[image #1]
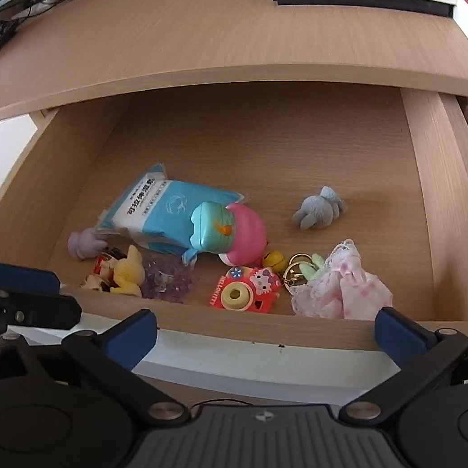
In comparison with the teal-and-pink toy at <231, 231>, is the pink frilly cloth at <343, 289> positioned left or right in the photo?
Right
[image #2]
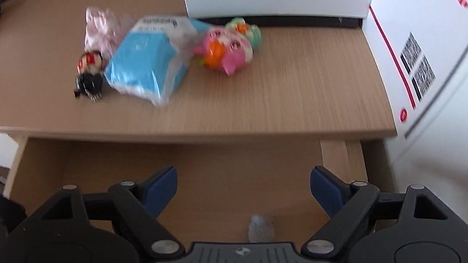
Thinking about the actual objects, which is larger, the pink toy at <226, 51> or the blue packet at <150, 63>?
The blue packet
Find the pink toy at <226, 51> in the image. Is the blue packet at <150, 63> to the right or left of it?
Left
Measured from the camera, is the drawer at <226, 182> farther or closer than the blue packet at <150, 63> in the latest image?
Farther
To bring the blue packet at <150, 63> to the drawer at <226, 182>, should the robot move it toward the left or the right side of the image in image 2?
Right
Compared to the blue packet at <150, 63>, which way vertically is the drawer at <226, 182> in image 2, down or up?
Down
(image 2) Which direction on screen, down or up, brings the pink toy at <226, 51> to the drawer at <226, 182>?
Down
